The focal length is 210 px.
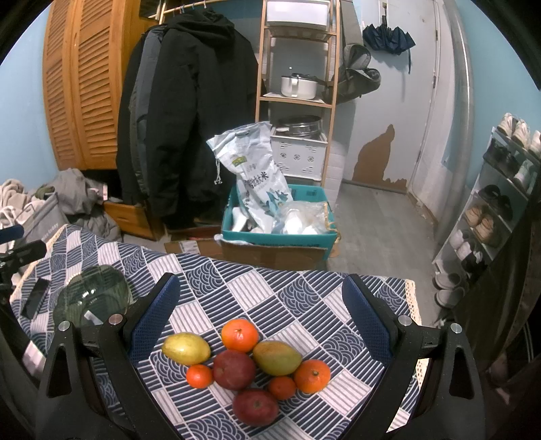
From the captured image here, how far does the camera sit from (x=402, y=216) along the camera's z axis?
1324mm

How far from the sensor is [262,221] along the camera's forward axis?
66.2 centimetres

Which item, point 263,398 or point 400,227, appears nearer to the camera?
point 263,398

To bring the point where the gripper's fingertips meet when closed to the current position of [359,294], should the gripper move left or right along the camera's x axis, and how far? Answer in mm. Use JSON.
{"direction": "right", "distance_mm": 46}

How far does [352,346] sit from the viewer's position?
328 mm

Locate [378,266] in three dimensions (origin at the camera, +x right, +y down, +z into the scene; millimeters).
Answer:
(622, 252, 966)

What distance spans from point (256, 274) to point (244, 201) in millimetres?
289

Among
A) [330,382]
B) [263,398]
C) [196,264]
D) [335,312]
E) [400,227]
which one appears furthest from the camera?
[400,227]

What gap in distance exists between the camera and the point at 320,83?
0.705 metres

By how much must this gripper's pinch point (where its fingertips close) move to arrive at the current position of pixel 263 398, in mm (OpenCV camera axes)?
(1, 225, 91)

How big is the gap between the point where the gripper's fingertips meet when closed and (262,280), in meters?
0.323

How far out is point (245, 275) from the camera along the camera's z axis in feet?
1.452

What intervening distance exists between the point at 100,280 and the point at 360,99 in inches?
68.81

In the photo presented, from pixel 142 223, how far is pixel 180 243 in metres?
0.298

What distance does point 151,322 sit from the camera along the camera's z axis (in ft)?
0.247

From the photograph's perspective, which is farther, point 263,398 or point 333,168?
point 333,168

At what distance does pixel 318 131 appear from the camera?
0.829 m

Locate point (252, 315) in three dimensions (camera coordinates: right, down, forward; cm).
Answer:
(-2.0, 19.6, 39.5)

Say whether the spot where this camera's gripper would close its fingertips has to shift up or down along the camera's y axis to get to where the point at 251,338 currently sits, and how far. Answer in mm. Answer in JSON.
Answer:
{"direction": "down", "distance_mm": 167}

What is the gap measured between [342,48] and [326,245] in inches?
30.28

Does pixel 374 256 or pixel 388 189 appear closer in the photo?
pixel 374 256

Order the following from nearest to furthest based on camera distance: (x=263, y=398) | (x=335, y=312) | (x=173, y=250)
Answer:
(x=263, y=398), (x=335, y=312), (x=173, y=250)

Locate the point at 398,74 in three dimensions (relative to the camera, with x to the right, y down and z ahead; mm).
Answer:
(1022, -1073, 1021)

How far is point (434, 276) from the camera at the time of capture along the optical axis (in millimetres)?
875

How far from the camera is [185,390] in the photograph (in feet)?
0.811

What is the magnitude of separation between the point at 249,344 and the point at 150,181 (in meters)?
0.592

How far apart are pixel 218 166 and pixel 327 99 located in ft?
1.820
